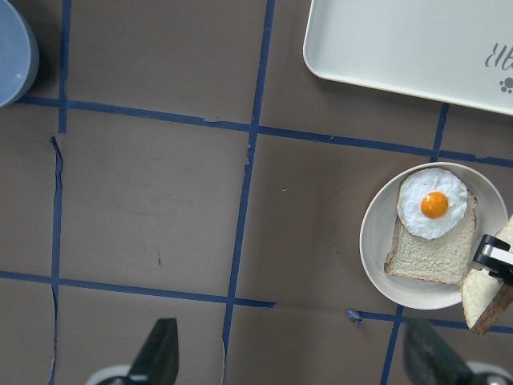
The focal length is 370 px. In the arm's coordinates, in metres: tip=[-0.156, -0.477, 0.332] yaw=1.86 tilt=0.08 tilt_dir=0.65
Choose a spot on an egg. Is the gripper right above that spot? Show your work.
Egg: at (431, 202)
Spot straight below the gripper: (260, 191)
Offset right in the image ≈ 0.213 m
Offset up in the image ≈ -0.010 m
Image right, in the arm's axes = (cos(yaw), sin(yaw)) = (cos(1.86), sin(1.86)) = (-0.285, 0.958)
Image up, in the arm's axes = (-sin(yaw), cos(yaw)) = (-0.958, -0.285)
Move = offset right × image right + offset up × image up = 0.213 × (-0.285, 0.958) + (-0.010) × (-0.958, -0.285) = (-0.051, 0.207) m
Goal = tip + move = (-0.156, -0.477) + (-0.051, 0.207) = (-0.207, -0.270) m
Length of the move = √((-0.051)² + 0.207²) = 0.213 m
Lined up (within 0.02 m)? 0.213 ≥ 0.02, so no
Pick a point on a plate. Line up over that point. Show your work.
Plate: at (410, 293)
Spot straight below the gripper: (260, 191)
Offset right in the image ≈ 0.204 m
Offset up in the image ≈ -0.141 m
Image right, in the arm's axes = (cos(yaw), sin(yaw)) = (cos(1.86), sin(1.86)) = (-0.285, 0.958)
Image up, in the arm's axes = (-sin(yaw), cos(yaw)) = (-0.958, -0.285)
Move = offset right × image right + offset up × image up = 0.204 × (-0.285, 0.958) + (-0.141) × (-0.958, -0.285) = (0.077, 0.236) m
Goal = tip + move = (-0.156, -0.477) + (0.077, 0.236) = (-0.079, -0.241) m
Length of the move = √(0.077² + 0.236²) = 0.248 m
Lined up already (within 0.02 m)? 0.248 ≥ 0.02, so no
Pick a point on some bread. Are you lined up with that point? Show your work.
Bread: at (486, 297)
Spot straight below the gripper: (260, 191)
Offset right in the image ≈ 0.220 m
Offset up in the image ≈ -0.083 m
Image right, in the arm's axes = (cos(yaw), sin(yaw)) = (cos(1.86), sin(1.86)) = (-0.285, 0.958)
Image up, in the arm's axes = (-sin(yaw), cos(yaw)) = (-0.958, -0.285)
Move = offset right × image right + offset up × image up = 0.220 × (-0.285, 0.958) + (-0.083) × (-0.958, -0.285) = (0.017, 0.234) m
Goal = tip + move = (-0.156, -0.477) + (0.017, 0.234) = (-0.139, -0.243) m
Length of the move = √(0.017² + 0.234²) = 0.235 m
Lined up (within 0.02 m)? 0.235 ≥ 0.02, so no
